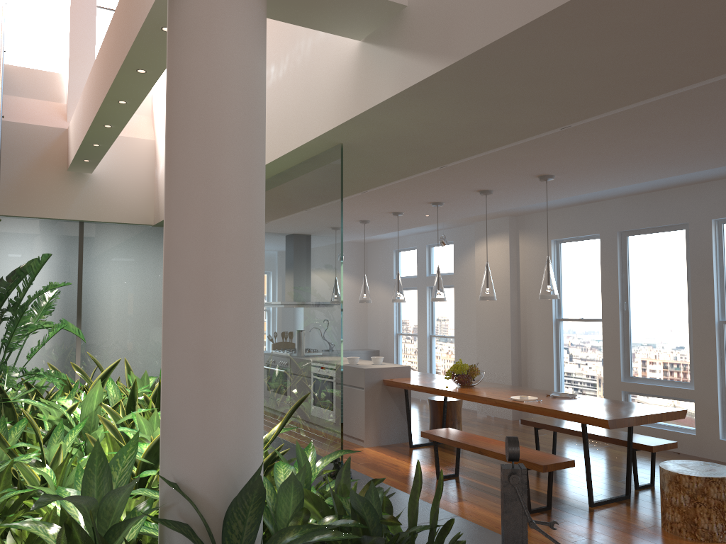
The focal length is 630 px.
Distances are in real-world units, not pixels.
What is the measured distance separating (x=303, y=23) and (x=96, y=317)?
423cm

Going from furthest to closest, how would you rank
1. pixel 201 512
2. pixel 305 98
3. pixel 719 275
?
pixel 719 275
pixel 305 98
pixel 201 512

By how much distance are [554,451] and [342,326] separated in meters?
3.92

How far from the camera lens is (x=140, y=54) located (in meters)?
3.08

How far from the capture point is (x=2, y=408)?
4.14 metres

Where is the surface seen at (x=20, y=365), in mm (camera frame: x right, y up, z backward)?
(-2971, -816, -5461)

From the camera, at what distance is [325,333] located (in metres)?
3.15

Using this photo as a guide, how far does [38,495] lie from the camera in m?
2.81

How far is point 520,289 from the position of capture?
837 centimetres

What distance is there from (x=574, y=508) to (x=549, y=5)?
12.8ft

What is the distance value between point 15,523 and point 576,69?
2.38 m

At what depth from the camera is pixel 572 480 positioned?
5344mm

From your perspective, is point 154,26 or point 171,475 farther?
point 154,26

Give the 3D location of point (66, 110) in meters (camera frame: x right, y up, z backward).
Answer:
(-2.71, 1.48, -5.76)

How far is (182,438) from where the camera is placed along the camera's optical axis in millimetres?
1903

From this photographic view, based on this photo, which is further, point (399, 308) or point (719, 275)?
point (399, 308)

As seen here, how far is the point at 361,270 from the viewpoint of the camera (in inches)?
463

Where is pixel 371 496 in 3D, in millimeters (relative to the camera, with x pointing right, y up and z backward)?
(30, -819, -2288)

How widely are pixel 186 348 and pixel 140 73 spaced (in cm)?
201

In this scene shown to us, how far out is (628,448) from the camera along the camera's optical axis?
487 centimetres

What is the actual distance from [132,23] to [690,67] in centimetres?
240

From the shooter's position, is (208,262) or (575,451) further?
(575,451)

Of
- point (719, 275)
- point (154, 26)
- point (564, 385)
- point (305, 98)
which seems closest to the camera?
point (154, 26)
